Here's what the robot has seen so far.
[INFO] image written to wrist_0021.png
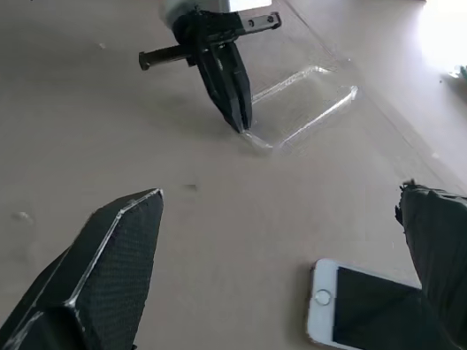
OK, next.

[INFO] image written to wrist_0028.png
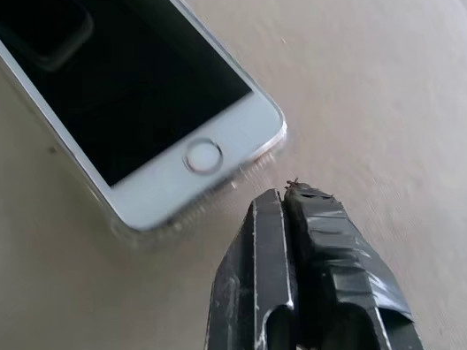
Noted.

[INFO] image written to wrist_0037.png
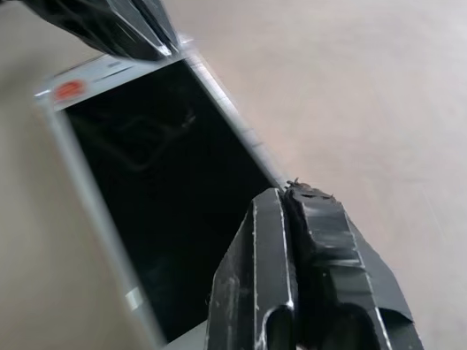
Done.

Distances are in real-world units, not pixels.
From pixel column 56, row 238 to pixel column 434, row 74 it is 16.5 centimetres.
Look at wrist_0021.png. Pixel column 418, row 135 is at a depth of 34.5 centimetres.
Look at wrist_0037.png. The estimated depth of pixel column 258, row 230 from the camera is 7.0 centimetres.
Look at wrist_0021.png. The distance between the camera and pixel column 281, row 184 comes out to 28.3 centimetres.
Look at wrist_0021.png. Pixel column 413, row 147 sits 33.3 centimetres from the camera.
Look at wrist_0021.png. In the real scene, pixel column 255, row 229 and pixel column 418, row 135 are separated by 20.9 centimetres, point to point.
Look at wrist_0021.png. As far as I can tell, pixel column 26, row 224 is 23.3 centimetres from the camera.
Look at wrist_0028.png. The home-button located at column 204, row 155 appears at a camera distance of 10.7 centimetres.
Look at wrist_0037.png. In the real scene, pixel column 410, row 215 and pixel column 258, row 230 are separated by 7.4 centimetres, point to point.
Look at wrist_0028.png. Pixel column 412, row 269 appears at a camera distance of 11.6 centimetres.
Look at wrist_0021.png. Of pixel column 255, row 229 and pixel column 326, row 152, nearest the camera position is pixel column 255, row 229.
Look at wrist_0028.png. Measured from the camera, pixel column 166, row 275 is 10.1 centimetres away.
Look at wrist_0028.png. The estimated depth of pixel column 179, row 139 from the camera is 10.7 centimetres.
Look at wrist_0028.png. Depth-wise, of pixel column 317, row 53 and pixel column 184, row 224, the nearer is pixel column 184, row 224.
